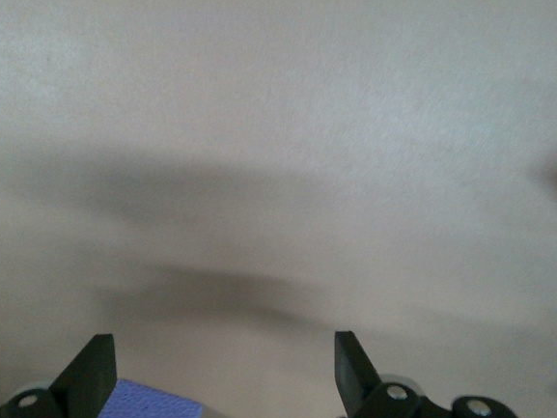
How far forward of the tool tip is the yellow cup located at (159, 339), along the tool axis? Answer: Not in the image.
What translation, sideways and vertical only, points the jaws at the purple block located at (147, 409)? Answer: Left by 5.3 cm and down by 7.7 cm.
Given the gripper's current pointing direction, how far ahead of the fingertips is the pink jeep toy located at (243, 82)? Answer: No pink jeep toy visible.
